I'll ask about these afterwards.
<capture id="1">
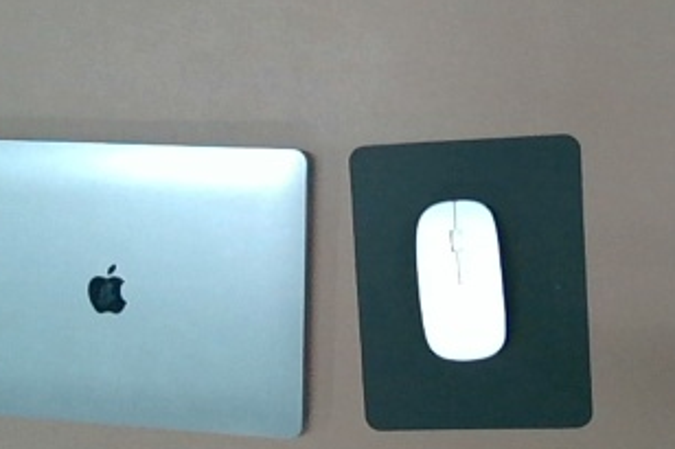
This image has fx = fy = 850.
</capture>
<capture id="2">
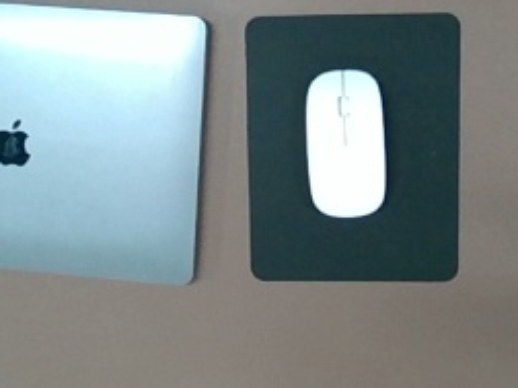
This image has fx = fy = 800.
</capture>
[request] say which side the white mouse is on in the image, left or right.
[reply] right
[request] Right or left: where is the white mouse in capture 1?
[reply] right
